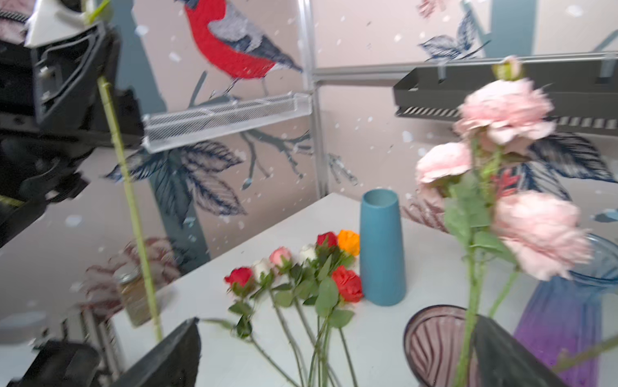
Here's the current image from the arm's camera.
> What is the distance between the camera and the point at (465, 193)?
0.224 meters.
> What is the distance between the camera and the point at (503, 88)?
0.217 meters.
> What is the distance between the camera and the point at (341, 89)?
0.879 meters.
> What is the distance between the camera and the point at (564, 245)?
0.197 meters.
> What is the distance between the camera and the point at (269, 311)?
0.609 meters.
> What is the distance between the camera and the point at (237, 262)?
0.778 meters.
